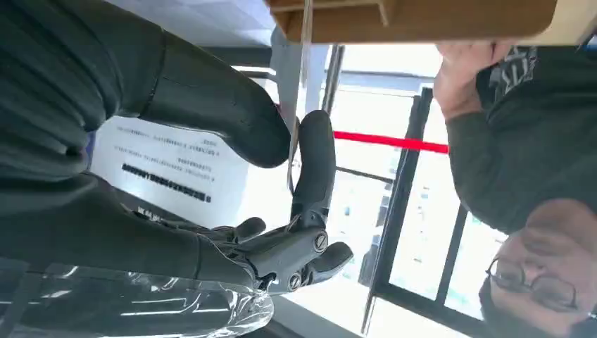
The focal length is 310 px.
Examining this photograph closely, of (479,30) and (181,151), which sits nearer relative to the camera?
(479,30)

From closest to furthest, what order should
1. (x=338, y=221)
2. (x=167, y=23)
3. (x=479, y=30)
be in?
(x=479, y=30)
(x=167, y=23)
(x=338, y=221)

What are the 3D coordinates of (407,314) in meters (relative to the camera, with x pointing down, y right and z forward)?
(1.519, 1.154, 3.207)

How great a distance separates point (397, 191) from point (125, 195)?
11.213ft

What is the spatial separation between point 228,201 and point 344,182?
1399mm

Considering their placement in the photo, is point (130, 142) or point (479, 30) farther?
point (130, 142)

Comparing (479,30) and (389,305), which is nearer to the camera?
(479,30)

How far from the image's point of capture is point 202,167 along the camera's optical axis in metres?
3.452

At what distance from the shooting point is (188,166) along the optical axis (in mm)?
3549

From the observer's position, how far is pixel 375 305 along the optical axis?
3369 millimetres

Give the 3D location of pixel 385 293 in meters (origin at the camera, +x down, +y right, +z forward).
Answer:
(1.346, 0.945, 3.322)

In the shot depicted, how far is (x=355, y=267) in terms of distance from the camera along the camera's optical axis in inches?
140.93

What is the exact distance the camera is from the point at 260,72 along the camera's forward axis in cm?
309.8

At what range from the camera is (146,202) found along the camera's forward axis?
12.470 feet

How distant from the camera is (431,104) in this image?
3267 millimetres

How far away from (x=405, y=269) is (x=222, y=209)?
208.2 cm

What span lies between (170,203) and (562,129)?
368.8 centimetres

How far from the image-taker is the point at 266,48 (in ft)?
10.117

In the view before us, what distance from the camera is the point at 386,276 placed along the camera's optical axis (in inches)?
132.59

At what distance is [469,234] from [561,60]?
2.829 metres

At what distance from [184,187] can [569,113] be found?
11.502 feet

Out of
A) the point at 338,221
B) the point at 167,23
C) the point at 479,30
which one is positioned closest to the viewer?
the point at 479,30

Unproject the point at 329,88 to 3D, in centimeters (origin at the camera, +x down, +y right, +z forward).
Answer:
(-46.2, 17.1, 169.8)
